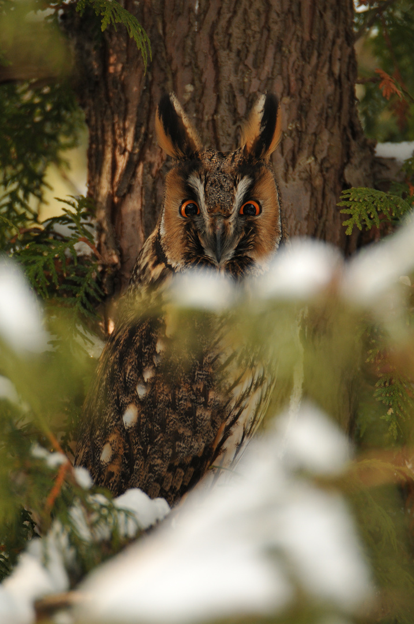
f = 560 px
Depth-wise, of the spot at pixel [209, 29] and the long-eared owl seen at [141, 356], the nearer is the long-eared owl seen at [141, 356].
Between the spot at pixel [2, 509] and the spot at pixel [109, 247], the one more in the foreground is the spot at pixel [2, 509].
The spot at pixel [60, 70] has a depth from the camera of 0.462m.
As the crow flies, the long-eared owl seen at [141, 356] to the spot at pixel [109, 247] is 0.122m.
